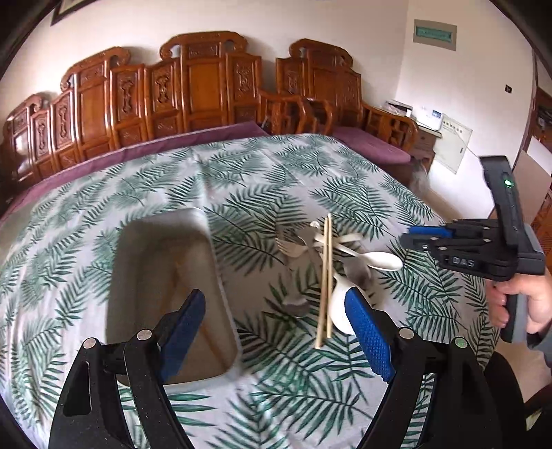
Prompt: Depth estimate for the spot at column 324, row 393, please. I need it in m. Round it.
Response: ~0.16 m

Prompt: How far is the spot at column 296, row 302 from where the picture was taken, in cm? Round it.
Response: ~23 cm

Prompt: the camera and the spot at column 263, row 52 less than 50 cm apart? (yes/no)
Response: no

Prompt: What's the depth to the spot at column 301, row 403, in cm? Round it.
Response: ~15 cm

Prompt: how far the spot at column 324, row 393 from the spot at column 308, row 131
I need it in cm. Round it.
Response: ~83 cm

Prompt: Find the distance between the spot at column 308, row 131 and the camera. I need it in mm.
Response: ~766 mm

